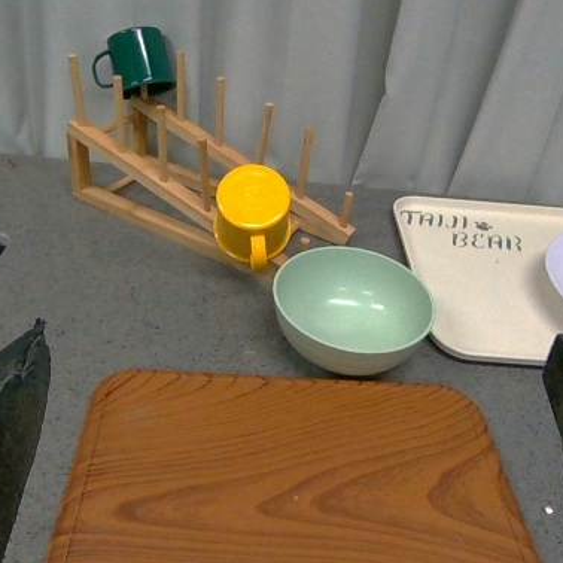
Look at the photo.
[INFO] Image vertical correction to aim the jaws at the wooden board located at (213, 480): down
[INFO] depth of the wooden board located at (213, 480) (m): 0.398
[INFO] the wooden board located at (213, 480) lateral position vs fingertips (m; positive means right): -0.026
